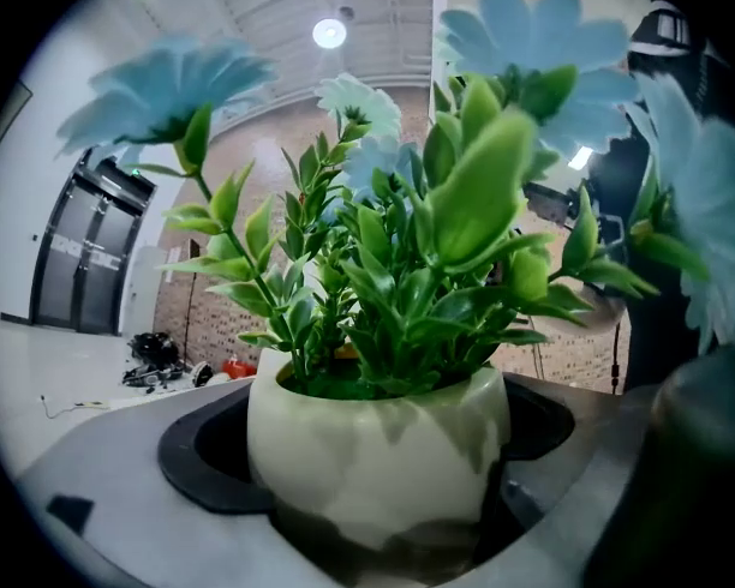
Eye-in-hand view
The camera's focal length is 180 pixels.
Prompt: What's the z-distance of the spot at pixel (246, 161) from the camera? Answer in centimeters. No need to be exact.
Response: roughly 238 cm

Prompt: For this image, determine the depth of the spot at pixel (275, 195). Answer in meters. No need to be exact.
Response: roughly 2.07 m

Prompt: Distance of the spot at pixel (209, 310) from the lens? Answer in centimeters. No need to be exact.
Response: roughly 192 cm

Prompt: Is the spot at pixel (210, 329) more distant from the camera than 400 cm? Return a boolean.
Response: false

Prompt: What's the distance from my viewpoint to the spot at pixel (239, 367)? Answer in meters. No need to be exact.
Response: roughly 1.63 m

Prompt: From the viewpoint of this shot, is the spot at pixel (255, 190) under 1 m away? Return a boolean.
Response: false

